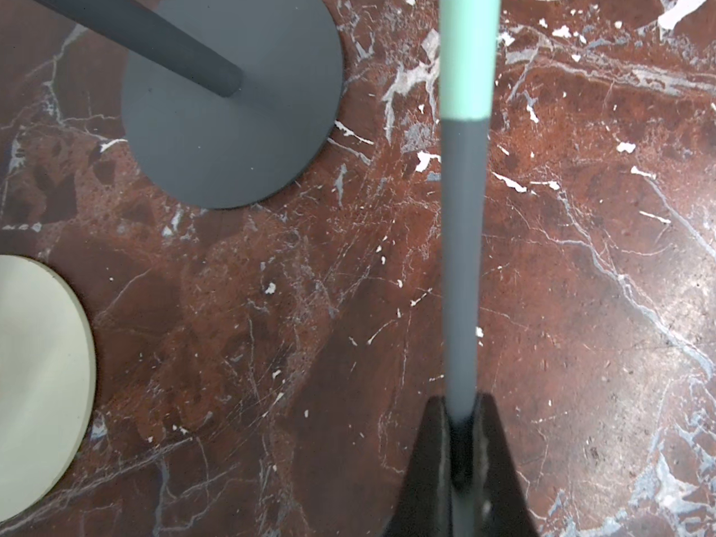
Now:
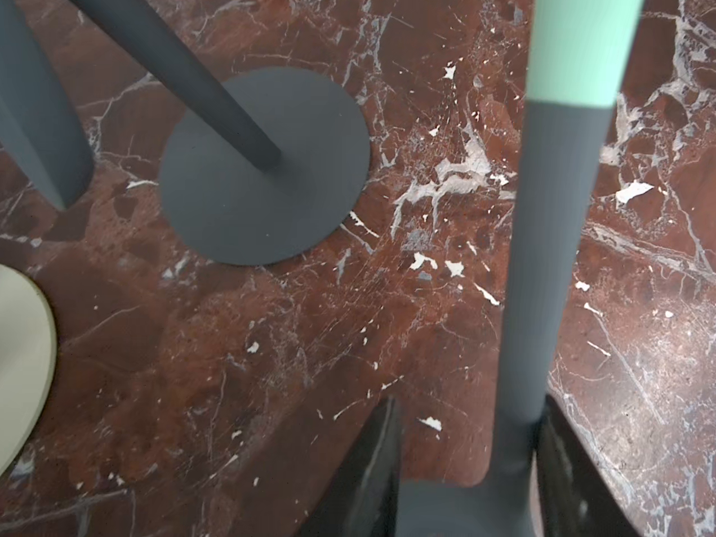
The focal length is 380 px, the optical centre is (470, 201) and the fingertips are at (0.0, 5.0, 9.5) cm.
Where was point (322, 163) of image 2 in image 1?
[290, 72]
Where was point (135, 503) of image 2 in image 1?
[203, 447]
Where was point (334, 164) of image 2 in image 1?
[303, 70]
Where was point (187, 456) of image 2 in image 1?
[237, 400]
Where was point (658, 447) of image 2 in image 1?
out of view
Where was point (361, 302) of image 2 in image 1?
[370, 220]
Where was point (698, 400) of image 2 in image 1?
out of view
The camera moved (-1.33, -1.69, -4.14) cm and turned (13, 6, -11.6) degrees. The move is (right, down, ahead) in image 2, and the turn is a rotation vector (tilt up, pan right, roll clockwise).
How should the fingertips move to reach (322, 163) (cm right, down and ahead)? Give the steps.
Match in image 1: (290, 72)
Lens distortion: small
Without the rotation = (290, 72) rotated by (-13, -6, 11.6) degrees = (273, 122)
Disparity in x = 273 - 322 = -49 px
Pixels from centre = 273 - 470 = -197 px
Depth = (focal length * move right - pixels from centre * move ahead) / disparity = (380 * (-1.33) - (-197) * (-4.14)) / (-49) = (-505.4 - 815.58) / (-49) = -1320.98 / (-49) = 27.0 cm
Right of the camera ~ -10.5 cm
Down from the camera ~ -2.5 cm
Offset = (right, down, depth) - fingertips = (-10.5, -2.5, 27.0) - (0.0, 5.0, 9.5) = (-10.5, -7.5, 17.5) cm
Between the fingers? no
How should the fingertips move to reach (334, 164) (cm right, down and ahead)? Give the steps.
Match in image 1: (303, 70)
Lens distortion: small
Without the rotation = (303, 70) rotated by (-13, -6, 11.6) degrees = (287, 123)
Disparity in x = 287 - 334 = -47 px
Pixels from centre = 287 - 470 = -183 px
Depth = (focal length * move right - pixels from centre * move ahead) / disparity = (380 * (-1.33) - (-183) * (-4.14)) / (-47) = (-505.4 - 757.62) / (-47) = -1263.02 / (-47) = 26.9 cm
Right of the camera = (x - centre x) * depth / focal length = (334 - 470) * 26.9 / 380 = -9.6 cm
Down from the camera = (y - centre y) * depth / focal length = (164 - 201) * 26.9 / 380 = -2.6 cm
Offset = (right, down, depth) - fingertips = (-9.6, -2.6, 26.9) - (0.0, 5.0, 9.5) = (-9.6, -7.6, 17.4) cm
Between the fingers? no
